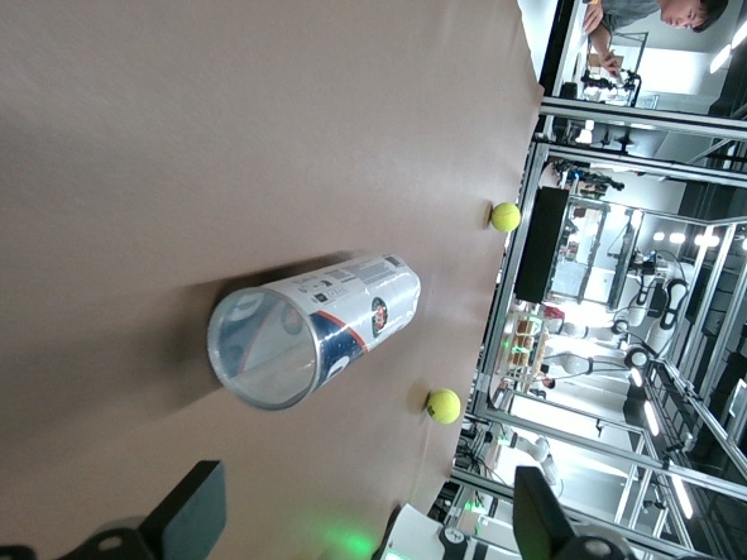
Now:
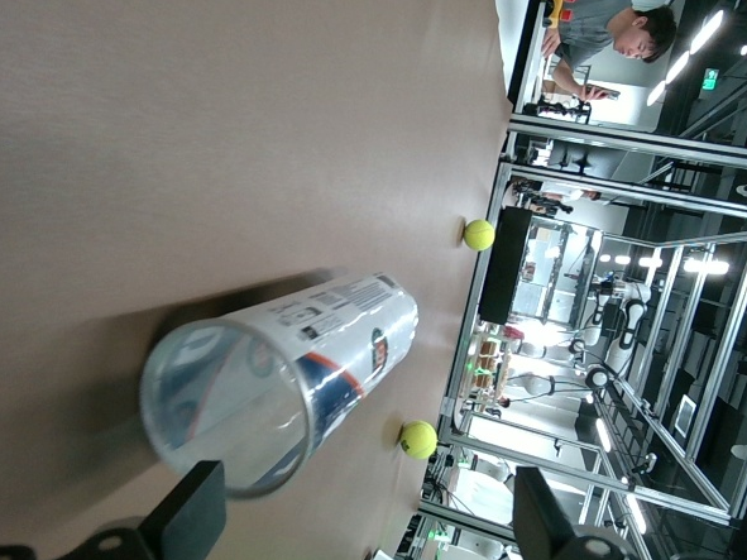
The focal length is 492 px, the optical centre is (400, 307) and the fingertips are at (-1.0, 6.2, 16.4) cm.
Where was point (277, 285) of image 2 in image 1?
[304, 264]
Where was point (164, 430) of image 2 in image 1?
[223, 364]
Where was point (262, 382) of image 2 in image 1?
[293, 337]
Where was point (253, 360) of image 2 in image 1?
[286, 321]
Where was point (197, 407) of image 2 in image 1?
[245, 351]
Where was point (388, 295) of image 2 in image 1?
[392, 272]
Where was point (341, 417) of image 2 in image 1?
[344, 360]
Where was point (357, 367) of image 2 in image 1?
[359, 325]
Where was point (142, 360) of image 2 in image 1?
[208, 315]
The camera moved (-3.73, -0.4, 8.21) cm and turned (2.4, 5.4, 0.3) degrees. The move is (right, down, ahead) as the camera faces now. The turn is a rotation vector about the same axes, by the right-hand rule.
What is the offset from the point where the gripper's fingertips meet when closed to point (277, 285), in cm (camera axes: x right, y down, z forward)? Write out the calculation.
Same point in image 1: (304, 264)
Lens distortion: small
Corrected for the turn = (304, 264) rotated by (-2.4, -5.4, -0.3) degrees = (255, 285)
Disparity in x = 255 - 277 = -22 px
Pixels from centre = 255 - 400 = -145 px
Depth = (focal length * move right - pixels from centre * move ahead) / disparity = (492 * (-3.73) - (-145) * 8.21) / (-22) = (-1835.16 - (-1190.45)) / (-22) = -644.71 / (-22) = 29.3 cm
Right of the camera = (x - centre x) * depth / focal length = (277 - 400) * 29.3 / 492 = -7.3 cm
Down from the camera = (y - centre y) * depth / focal length = (285 - 307) * 29.3 / 492 = -1.3 cm
From the fingertips = (right, down, depth) - fingertips = (-7.3, -1.3, 29.3) - (-1.0, 6.2, 16.4) = (-6.3, -7.5, 12.9) cm
Would closing now pinch that exact spot? no
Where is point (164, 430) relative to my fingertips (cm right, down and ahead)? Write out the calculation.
Same point in image 1: (223, 364)
Lens distortion: small
Corrected for the turn = (223, 364) rotated by (-2.4, -5.4, -0.3) degrees = (168, 389)
Disparity in y = 389 - 430 = -41 px
Pixels from centre = 389 - 307 = 82 px
Depth = (focal length * move down - pixels from centre * move ahead) / disparity = (492 * (-0.4) - 82 * 8.21) / (-41) = (-196.8 - 673.22) / (-41) = -870.02 / (-41) = 21.2 cm
Right of the camera ≈ -10.3 cm
Down from the camera ≈ 5.4 cm
From the fingertips = (right, down, depth) - fingertips = (-10.3, 5.4, 21.2) - (-1.0, 6.2, 16.4) = (-9.3, -0.8, 4.8) cm
Would closing now pinch that exact spot? no
